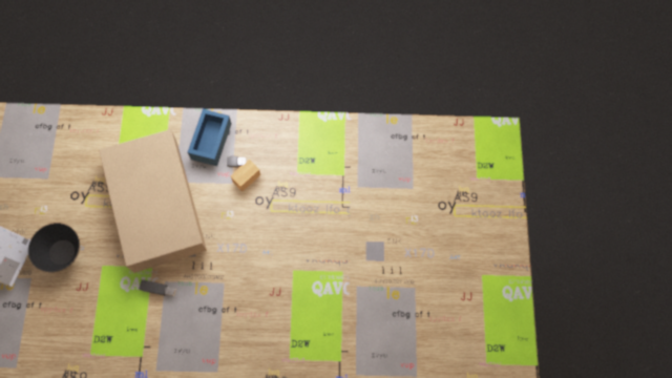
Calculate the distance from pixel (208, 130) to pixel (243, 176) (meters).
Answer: 0.12
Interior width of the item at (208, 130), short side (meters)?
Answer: 0.03
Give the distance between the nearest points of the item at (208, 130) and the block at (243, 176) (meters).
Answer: 0.04
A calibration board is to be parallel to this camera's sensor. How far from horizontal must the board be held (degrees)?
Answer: 19
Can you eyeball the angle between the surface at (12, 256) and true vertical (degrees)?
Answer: 32
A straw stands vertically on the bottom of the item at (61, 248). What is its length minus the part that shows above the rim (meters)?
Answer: 0.04
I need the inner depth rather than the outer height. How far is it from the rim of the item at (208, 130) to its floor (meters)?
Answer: 0.03
